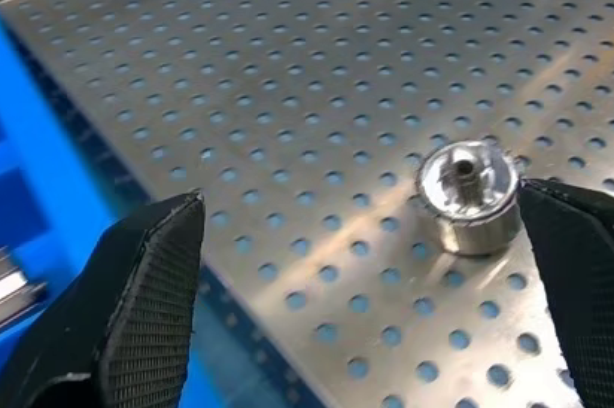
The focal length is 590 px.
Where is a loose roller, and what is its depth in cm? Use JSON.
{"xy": [470, 198], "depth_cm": 20.4}
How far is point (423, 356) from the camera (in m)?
0.185
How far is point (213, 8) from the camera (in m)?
0.325
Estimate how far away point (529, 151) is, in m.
0.243
